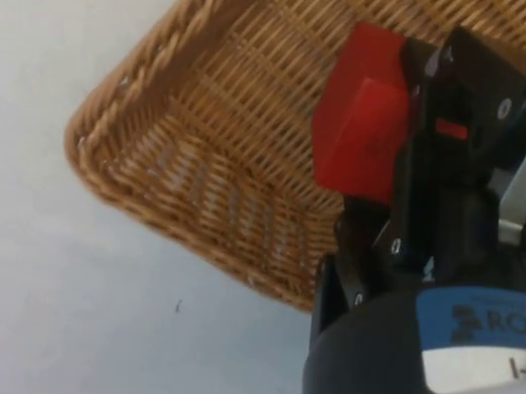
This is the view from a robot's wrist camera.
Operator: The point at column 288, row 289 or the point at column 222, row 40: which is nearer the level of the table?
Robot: the point at column 222, row 40
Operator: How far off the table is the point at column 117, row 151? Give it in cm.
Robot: 5.3 centimeters
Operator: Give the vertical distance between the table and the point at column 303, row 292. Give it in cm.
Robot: 5.6 centimeters
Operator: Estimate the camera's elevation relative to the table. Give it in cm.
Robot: 29.5 centimeters
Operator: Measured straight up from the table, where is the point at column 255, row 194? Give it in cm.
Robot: 2.2 centimeters
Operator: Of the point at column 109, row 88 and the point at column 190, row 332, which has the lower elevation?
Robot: the point at column 190, row 332
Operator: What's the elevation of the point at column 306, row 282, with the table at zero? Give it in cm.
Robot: 5.0 centimeters
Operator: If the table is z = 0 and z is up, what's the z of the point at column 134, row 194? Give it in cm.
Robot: 6.0 centimeters
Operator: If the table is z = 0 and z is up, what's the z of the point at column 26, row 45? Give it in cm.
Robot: 0.0 centimeters
